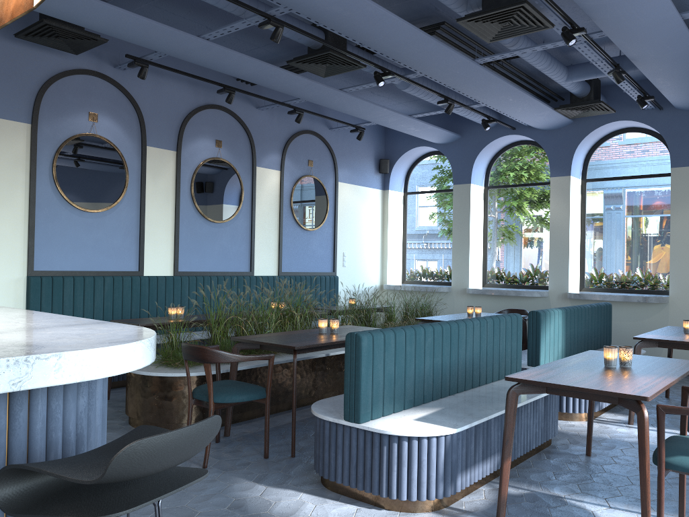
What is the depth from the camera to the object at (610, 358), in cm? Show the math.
Edge pixels: (610, 345), (610, 368)
Actual size across the line of sight ≈ 13.4 cm
Size in the image = 368 - 345 = 23 px
Focal length ≈ 600 px
Depth = focal length · actual size / size in the image = 600 · 13.4 / 23 = 349.6 cm
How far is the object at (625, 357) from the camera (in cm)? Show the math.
Edge pixels: (625, 346), (625, 367)
Actual size across the line of sight ≈ 12.8 cm
Size in the image = 367 - 346 = 21 px
Depth = focal length · actual size / size in the image = 600 · 12.8 / 21 = 365.7 cm
